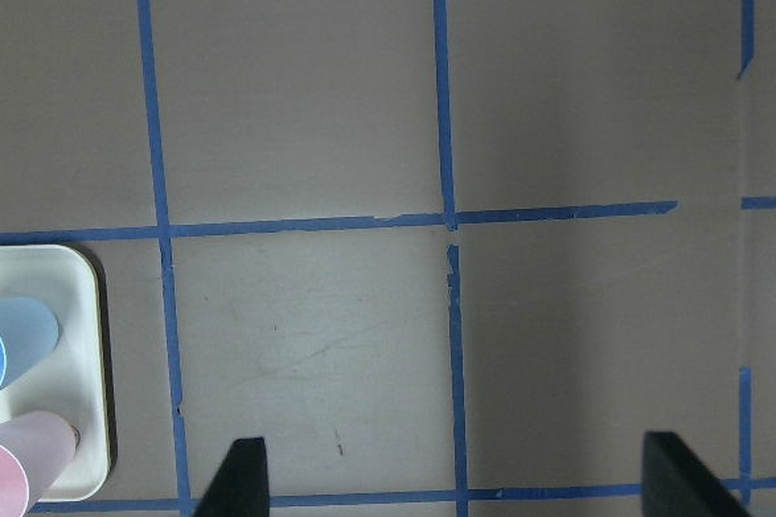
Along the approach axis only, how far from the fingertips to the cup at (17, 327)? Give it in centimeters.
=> 29.8 centimeters
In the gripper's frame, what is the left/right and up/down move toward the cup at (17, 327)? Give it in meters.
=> left by 0.308 meters; down by 0.053 meters
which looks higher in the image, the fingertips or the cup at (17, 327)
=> the cup at (17, 327)
